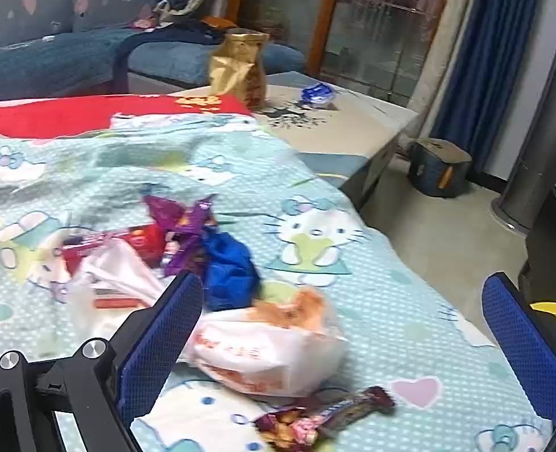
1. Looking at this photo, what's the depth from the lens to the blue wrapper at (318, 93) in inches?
49.0in
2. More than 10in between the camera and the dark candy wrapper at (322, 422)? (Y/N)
N
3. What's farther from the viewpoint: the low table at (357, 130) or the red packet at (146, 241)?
the low table
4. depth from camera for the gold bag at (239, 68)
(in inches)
38.2in
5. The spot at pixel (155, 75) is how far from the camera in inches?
66.8in
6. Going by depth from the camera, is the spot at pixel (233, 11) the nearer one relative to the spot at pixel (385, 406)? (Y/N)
N
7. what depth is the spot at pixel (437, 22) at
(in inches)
72.9in
